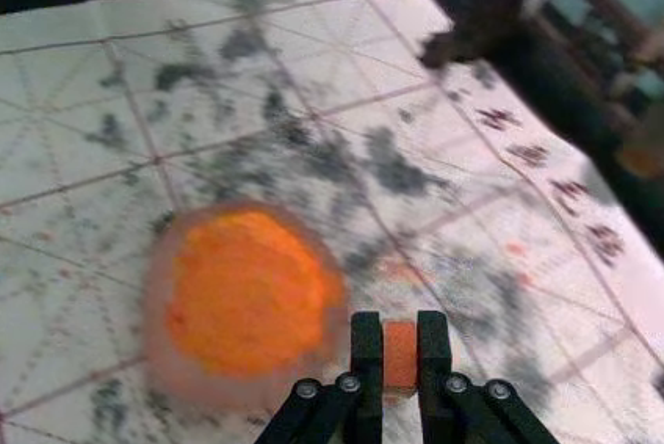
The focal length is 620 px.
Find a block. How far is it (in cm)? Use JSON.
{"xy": [400, 358], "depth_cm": 15.0}
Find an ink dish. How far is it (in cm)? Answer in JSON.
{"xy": [245, 297], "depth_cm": 28.5}
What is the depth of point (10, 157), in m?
0.317
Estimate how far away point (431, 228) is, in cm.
34.8
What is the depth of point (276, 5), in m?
0.445
